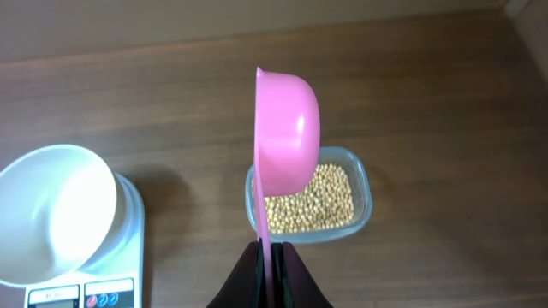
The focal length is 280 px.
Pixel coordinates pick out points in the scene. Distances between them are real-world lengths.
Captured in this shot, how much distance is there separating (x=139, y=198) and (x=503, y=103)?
630 mm

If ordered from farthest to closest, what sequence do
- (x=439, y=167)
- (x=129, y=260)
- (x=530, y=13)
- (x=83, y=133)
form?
(x=530, y=13) → (x=83, y=133) → (x=439, y=167) → (x=129, y=260)

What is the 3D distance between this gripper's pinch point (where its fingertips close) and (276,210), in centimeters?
26.9

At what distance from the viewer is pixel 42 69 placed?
1.750 feet

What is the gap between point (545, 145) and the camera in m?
0.455

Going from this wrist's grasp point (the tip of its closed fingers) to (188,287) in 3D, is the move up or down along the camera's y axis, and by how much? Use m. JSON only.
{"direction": "down", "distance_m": 0.152}

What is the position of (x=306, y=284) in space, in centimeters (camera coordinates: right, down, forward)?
(0.8, 3.1, 6.4)

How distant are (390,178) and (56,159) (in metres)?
0.482

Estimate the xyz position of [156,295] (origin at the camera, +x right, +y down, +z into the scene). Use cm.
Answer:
(-16.0, 19.8, 38.3)

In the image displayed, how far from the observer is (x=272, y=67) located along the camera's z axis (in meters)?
0.524

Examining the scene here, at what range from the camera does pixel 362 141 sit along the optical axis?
1.520 feet

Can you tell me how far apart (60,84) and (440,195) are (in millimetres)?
696

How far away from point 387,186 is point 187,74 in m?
0.406

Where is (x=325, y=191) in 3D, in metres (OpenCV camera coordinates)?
(0.078, 0.054, 0.396)

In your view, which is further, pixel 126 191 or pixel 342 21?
pixel 342 21

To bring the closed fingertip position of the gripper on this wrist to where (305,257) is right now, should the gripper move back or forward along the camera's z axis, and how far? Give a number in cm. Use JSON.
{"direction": "forward", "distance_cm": 30.3}

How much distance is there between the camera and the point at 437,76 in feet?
1.673

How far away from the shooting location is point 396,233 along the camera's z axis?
0.408 metres

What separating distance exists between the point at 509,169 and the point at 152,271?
0.572 m

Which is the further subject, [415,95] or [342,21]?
[342,21]

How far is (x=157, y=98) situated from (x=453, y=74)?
548 millimetres

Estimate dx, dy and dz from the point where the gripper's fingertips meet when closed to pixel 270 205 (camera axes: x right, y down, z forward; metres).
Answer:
(-0.001, 0.033, 0.266)

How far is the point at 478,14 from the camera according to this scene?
565 mm

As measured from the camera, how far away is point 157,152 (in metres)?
0.463

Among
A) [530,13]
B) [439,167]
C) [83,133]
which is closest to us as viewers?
[439,167]

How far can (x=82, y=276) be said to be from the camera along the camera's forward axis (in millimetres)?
372

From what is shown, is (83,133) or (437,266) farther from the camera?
(83,133)
